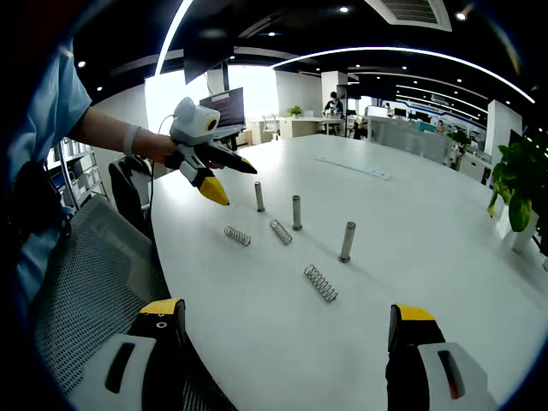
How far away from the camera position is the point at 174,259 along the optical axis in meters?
0.249

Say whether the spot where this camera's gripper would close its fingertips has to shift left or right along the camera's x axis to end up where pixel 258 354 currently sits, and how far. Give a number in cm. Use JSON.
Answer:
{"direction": "left", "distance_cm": 2.7}

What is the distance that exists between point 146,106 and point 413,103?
736.7cm

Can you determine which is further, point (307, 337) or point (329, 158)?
point (329, 158)

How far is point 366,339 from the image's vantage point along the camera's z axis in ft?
0.454

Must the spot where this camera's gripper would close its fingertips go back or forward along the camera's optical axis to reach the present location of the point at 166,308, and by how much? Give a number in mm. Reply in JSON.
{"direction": "back", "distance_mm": 44}

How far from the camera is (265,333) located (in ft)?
0.515

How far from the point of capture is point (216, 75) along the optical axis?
118.91 inches

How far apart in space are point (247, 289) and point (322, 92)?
5766 mm

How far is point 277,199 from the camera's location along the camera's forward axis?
39.0 centimetres

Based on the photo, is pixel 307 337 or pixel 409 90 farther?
pixel 409 90

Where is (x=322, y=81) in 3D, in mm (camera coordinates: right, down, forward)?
(1156, -3963, 4092)

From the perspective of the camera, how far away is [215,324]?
0.164 meters

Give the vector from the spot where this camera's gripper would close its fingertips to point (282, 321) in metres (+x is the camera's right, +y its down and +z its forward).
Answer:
(-0.003, 0.046, 0.043)

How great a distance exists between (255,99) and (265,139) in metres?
1.143

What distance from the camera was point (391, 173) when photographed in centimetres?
51.5

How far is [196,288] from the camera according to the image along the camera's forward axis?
0.205m

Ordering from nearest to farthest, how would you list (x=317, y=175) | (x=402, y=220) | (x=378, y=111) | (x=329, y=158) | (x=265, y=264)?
(x=265, y=264) < (x=402, y=220) < (x=317, y=175) < (x=329, y=158) < (x=378, y=111)

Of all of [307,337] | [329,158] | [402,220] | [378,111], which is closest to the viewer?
[307,337]

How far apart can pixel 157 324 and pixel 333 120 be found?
4.089 metres

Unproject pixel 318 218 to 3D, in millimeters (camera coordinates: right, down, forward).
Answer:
(64, 1, 323)

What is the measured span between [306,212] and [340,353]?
9.93 inches

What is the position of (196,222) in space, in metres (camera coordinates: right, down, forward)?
(-0.173, 0.008, 0.337)

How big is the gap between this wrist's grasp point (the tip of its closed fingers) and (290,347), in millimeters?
65

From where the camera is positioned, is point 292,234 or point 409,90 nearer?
point 292,234

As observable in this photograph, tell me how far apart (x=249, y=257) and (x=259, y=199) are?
0.127 metres

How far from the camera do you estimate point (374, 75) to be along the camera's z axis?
3477 mm
